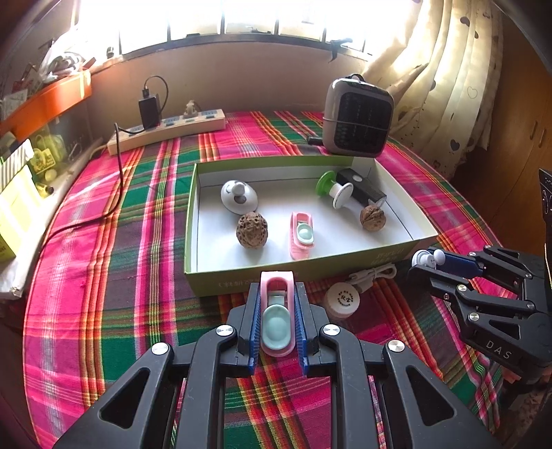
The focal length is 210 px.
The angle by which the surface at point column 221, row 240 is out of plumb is 88 deg.
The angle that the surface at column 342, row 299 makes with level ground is 2 deg.
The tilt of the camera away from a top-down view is 44 deg.
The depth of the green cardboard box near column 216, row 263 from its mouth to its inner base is 0.034m.
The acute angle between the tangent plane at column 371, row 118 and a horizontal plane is 83 deg.
